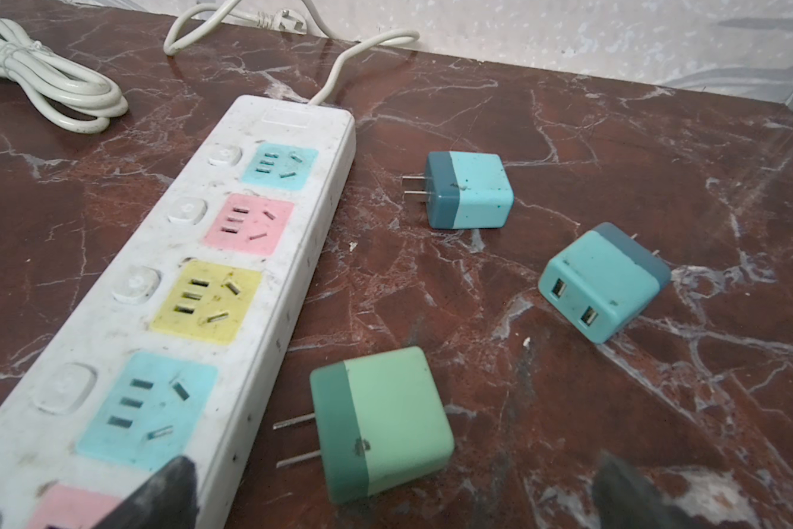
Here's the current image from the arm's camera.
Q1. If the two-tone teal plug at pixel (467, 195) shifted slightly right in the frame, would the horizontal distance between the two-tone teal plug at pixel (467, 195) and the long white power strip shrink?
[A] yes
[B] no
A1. B

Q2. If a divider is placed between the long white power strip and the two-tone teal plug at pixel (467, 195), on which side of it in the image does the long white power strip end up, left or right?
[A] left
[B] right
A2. A

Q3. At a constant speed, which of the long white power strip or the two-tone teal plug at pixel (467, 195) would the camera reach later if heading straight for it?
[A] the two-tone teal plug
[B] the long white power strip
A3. A

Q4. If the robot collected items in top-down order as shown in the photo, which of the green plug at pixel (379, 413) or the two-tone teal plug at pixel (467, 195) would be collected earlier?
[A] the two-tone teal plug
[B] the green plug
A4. A

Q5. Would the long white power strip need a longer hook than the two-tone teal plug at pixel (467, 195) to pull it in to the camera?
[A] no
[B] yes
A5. A

